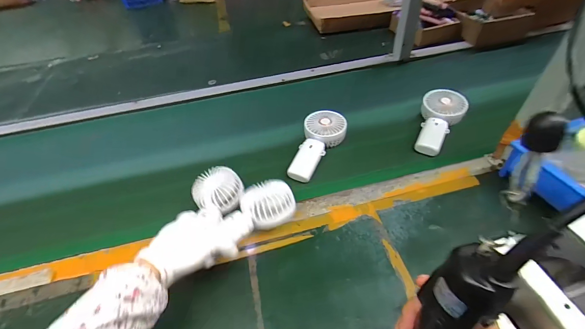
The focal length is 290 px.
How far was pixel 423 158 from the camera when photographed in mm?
589

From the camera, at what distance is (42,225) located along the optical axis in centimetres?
67.7

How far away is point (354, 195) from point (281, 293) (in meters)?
0.21

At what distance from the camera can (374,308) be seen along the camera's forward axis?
0.40 m

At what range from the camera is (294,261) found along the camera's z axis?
1.493 ft

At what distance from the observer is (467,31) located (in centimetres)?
86.4

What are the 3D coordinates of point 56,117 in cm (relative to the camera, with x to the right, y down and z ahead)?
(-62.0, -12.4, 76.3)

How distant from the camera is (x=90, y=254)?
484mm

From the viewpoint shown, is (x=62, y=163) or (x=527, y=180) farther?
(x=62, y=163)

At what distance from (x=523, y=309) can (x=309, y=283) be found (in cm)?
25.2

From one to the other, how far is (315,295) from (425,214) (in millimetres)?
229

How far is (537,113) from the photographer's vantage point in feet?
1.49

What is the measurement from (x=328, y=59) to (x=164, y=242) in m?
0.68

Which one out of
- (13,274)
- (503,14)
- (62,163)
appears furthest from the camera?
(503,14)

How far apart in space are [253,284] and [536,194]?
44.5 cm

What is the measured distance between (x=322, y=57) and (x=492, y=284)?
815mm

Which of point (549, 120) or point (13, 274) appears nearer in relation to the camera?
point (549, 120)

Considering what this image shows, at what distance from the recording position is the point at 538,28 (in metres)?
0.78

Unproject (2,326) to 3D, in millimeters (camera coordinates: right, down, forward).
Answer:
(-416, 233, 417)

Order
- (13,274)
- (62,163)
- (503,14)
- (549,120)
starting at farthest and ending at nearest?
1. (503,14)
2. (62,163)
3. (13,274)
4. (549,120)

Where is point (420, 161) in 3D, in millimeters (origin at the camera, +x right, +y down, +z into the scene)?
(260, -6, 592)

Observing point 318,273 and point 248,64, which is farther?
point 248,64

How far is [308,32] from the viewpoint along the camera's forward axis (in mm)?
1026
